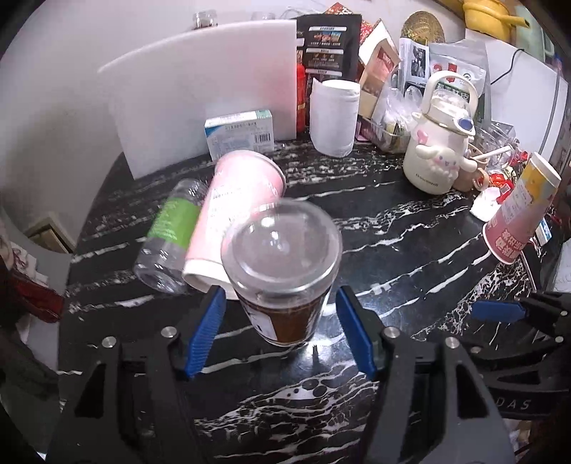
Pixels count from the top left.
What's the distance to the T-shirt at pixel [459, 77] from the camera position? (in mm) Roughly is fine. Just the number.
not visible

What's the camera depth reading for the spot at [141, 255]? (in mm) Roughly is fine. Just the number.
183

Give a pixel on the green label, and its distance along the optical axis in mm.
[171, 236], 195 millimetres

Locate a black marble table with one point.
[410, 257]

